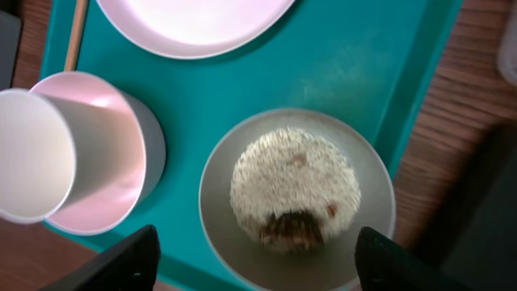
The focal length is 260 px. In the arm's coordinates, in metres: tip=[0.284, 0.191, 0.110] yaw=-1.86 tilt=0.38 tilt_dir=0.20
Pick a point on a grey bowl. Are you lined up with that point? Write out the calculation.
Grey bowl: pixel (321, 271)
Going straight down, the gripper lands at: (281, 181)
Gap right in the picture ≈ 0.030 m
Gap up in the picture ≈ -0.054 m
Picture right, in the arm's axes = (cos(yaw), sin(yaw)) = (cos(-1.86), sin(-1.86)) = (-0.285, -0.958)
Picture up, in the arm's axes = (-sin(yaw), cos(yaw)) = (0.958, -0.285)
Move = gap right × picture right + gap up × picture up = 0.030 × (-0.285, -0.958) + (-0.054) × (0.958, -0.285) = (-0.060, -0.013) m
Goal = tip + move = (0.284, 0.191) + (-0.060, -0.013) = (0.224, 0.178) m
Distance to move = √((-0.060)² + (-0.013)²) = 0.061 m
Lined up (within 0.02 m)? 0.061 ≥ 0.02, so no
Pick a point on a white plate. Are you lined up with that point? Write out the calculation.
White plate: pixel (187, 29)
Going straight down, the gripper lands at: (281, 181)
Gap right in the picture ≈ -0.077 m
Gap up in the picture ≈ 0.115 m
Picture right, in the arm's axes = (cos(yaw), sin(yaw)) = (cos(-1.86), sin(-1.86)) = (-0.285, -0.958)
Picture up, in the arm's axes = (-sin(yaw), cos(yaw)) = (0.958, -0.285)
Move = gap right × picture right + gap up × picture up = -0.077 × (-0.285, -0.958) + 0.115 × (0.958, -0.285) = (0.132, 0.041) m
Goal = tip + move = (0.284, 0.191) + (0.132, 0.041) = (0.416, 0.232) m
Distance to move = √(0.132² + 0.041²) = 0.138 m
Lined up (within 0.02 m)? 0.138 ≥ 0.02, so no
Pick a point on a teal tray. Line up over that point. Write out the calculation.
Teal tray: pixel (342, 61)
Going straight down, the gripper lands at: (281, 181)
Gap right in the picture ≈ 0.041 m
Gap up in the picture ≈ 0.087 m
Picture right, in the arm's axes = (cos(yaw), sin(yaw)) = (cos(-1.86), sin(-1.86)) = (-0.285, -0.958)
Picture up, in the arm's axes = (-sin(yaw), cos(yaw)) = (0.958, -0.285)
Move = gap right × picture right + gap up × picture up = 0.041 × (-0.285, -0.958) + 0.087 × (0.958, -0.285) = (0.072, -0.064) m
Goal = tip + move = (0.284, 0.191) + (0.072, -0.064) = (0.356, 0.127) m
Distance to move = √(0.072² + (-0.064)²) = 0.096 m
Lined up before the move (within 0.02 m)? 0.096 ≥ 0.02, so no
